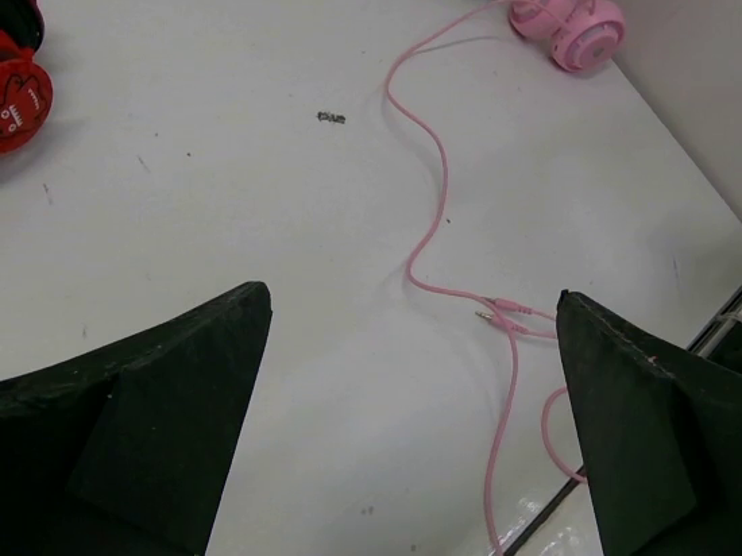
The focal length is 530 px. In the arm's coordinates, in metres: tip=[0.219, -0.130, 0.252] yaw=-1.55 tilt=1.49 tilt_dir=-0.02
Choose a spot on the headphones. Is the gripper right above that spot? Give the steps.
Headphones: pixel (24, 84)
Where the gripper would land: (241, 459)
Offset right in the image ≈ -0.178 m
Offset up in the image ≈ 0.184 m
Image right, in the arm's axes = (cos(yaw), sin(yaw)) = (cos(-1.55), sin(-1.55)) = (0.021, -1.000)
Image up, in the arm's axes = (-sin(yaw), cos(yaw)) = (1.000, 0.021)
Move = offset right × image right + offset up × image up = -0.178 × (0.021, -1.000) + 0.184 × (1.000, 0.021) = (0.180, 0.182) m
Target = tip + move = (0.219, -0.130) + (0.180, 0.182) = (0.399, 0.052) m
Length of the move = √(0.180² + 0.182²) = 0.256 m
Lined up (within 0.02 m)? 0.256 ≥ 0.02, so no
